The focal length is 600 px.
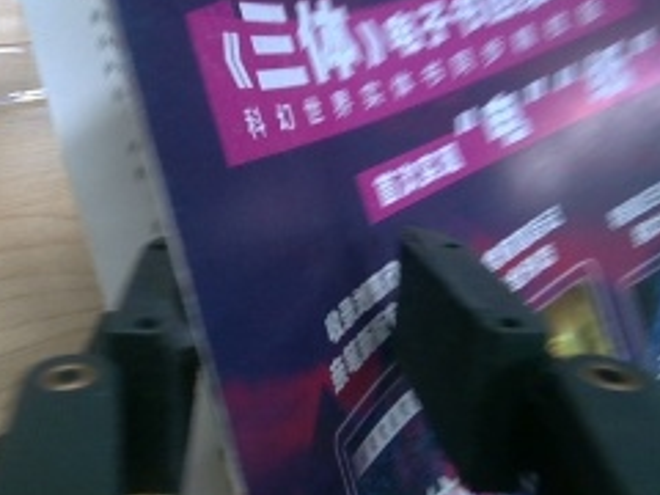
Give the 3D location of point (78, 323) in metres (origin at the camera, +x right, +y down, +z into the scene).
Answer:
(-0.078, 0.024, 0.176)

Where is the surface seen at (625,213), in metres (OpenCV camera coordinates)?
(0.080, -0.009, 0.177)

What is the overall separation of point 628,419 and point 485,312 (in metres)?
0.019

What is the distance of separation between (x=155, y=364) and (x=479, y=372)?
0.040 meters

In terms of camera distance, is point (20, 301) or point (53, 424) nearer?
point (53, 424)

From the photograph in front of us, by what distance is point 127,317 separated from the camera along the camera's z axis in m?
0.074

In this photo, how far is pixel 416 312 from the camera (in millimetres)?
95

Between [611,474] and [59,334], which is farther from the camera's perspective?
[59,334]

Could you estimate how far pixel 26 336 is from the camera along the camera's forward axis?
166mm

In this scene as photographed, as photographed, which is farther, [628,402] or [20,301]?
[20,301]

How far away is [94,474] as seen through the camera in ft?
0.171

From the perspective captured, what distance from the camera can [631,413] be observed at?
0.067 meters

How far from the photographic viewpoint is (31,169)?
21.0cm

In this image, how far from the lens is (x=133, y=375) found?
0.073 m

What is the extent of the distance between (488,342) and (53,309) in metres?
0.145

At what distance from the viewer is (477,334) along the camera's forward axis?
7.7cm

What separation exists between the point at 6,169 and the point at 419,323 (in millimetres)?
178
